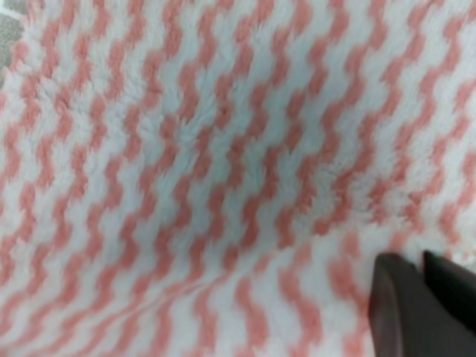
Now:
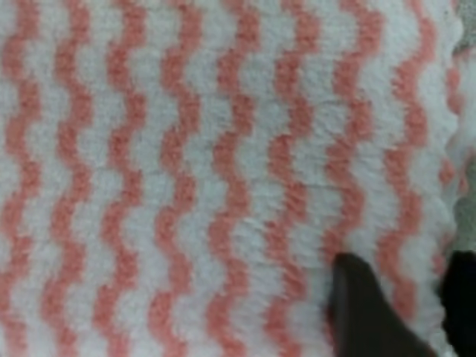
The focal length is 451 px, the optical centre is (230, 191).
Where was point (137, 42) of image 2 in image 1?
out of view
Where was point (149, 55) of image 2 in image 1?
out of view
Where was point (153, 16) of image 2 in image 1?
out of view
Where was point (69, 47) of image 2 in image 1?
out of view
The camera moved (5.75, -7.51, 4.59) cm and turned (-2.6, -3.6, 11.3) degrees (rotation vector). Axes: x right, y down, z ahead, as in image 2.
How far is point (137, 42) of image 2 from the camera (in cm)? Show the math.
In image 1: out of view, so can't triangulate
Depth ≈ 14.5 cm
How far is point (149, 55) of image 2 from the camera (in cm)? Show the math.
In image 1: out of view, so can't triangulate
Depth ≈ 14.4 cm
